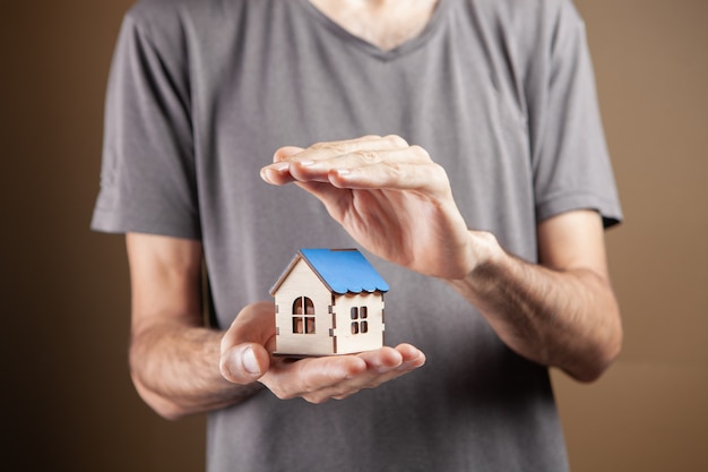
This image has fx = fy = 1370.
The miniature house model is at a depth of 1.020 m.
